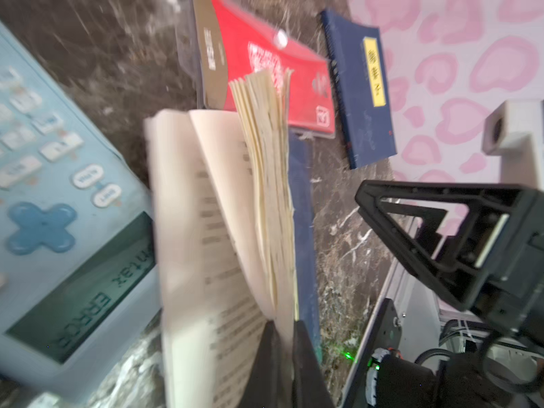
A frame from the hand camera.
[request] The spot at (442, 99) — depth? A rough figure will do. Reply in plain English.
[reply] The range from the camera to the spot at (442, 99) is 37 centimeters.
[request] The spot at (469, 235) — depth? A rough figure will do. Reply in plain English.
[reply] The range from the camera to the spot at (469, 235) is 12 centimeters.
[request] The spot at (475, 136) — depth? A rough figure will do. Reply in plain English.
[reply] The range from the camera to the spot at (475, 136) is 36 centimeters.
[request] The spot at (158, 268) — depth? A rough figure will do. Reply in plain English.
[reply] The range from the camera to the spot at (158, 268) is 12 centimeters.
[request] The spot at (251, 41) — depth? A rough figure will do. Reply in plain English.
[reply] The range from the camera to the spot at (251, 41) is 19 centimeters.
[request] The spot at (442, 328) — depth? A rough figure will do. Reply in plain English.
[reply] The range from the camera to the spot at (442, 328) is 52 centimeters.
